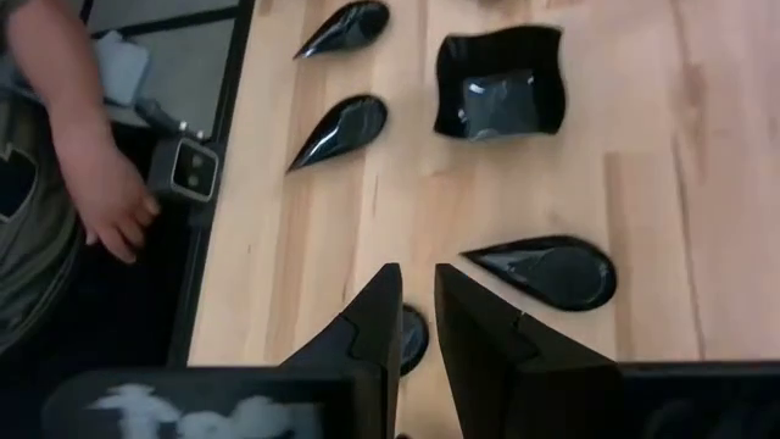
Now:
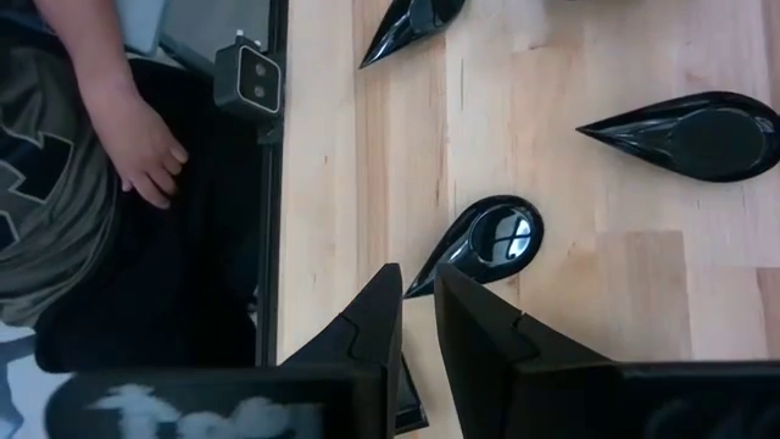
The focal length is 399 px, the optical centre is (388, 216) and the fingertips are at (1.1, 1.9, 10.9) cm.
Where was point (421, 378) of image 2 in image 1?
out of view
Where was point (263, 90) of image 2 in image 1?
[197, 180]
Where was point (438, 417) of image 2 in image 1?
out of view
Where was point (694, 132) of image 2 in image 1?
[552, 264]
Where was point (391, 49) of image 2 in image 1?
[319, 157]
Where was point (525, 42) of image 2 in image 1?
[430, 168]
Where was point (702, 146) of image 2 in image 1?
[557, 278]
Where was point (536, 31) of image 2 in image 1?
[440, 160]
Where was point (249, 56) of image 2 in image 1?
[186, 150]
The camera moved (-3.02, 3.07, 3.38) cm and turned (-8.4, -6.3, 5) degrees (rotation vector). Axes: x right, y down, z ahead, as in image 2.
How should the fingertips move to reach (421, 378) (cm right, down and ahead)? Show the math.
Match in image 1: out of view, so can't triangulate
Depth by eye ≈ 26.7 cm
Right of the camera = (x - centre x) * depth / focal length = (421 - 388) * 26.7 / 399 = 2.2 cm
Down from the camera = (y - centre y) * depth / focal length = (378 - 216) * 26.7 / 399 = 10.8 cm
From the fingertips = (right, down, depth) - fingertips = (2.2, 10.8, 26.7) - (1.1, 1.9, 10.9) = (1.1, 8.9, 15.8) cm
Is that point where the fingertips would close? no
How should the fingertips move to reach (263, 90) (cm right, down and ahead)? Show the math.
Match in image 1: (197, 180)
Lens distortion: small
Without the rotation = (197, 180) rotated by (8.4, 6.3, -5) degrees = (240, 138)
Parallax in y = 138 - 90 = 48 px
Pixels from centre = 138 - 216 = -78 px
Depth = (focal length * move down - pixels from centre * move ahead) / parallax = (399 * 3.07 - (-78) * 3.38) / 48 = (1224.93 - (-263.64)) / 48 = 1488.57 / 48 = 31.0 cm
Right of the camera = (x - centre x) * depth / focal length = (263 - 388) * 31.0 / 399 = -9.7 cm
Down from the camera = (y - centre y) * depth / focal length = (90 - 216) * 31.0 / 399 = -9.8 cm
From the fingertips = (right, down, depth) - fingertips = (-9.7, -9.8, 31.0) - (1.1, 1.9, 10.9) = (-10.8, -11.7, 20.1) cm
Is that point where the fingertips would close? no
